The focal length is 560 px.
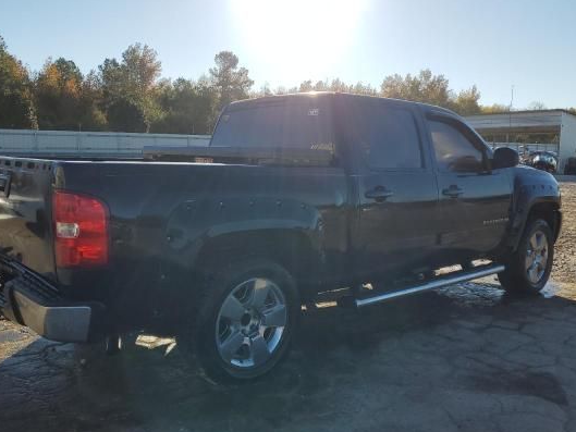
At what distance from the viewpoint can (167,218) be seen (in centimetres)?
321

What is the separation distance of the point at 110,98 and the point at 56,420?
6925 cm

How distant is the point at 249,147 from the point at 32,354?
244 cm

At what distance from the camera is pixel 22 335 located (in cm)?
472

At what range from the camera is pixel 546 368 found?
4.32m

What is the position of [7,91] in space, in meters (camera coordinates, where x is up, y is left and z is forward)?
(11.29, 25.55, 50.13)

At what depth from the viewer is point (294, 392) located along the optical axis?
12.5 ft

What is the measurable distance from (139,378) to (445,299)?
366cm

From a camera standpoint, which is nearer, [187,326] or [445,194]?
[187,326]

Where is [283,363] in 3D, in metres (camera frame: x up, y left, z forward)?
(-1.11, 0.03, 4.19)

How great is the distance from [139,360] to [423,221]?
2610 mm

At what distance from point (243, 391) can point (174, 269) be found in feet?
3.50

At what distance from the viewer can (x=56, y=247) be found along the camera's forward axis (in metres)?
3.05

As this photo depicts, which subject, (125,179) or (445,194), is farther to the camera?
(445,194)

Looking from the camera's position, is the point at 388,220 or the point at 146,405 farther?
the point at 388,220

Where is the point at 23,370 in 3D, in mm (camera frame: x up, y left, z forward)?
(-1126, 1927, 4004)

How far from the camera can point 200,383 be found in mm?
3897

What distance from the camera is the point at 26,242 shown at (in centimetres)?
337

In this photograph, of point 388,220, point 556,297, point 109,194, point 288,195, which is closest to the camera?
point 109,194

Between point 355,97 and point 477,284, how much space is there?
3.58 metres

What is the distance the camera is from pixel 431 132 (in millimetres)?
5234

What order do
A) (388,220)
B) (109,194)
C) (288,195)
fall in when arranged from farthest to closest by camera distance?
(388,220) → (288,195) → (109,194)

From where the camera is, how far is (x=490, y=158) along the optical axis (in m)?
5.75
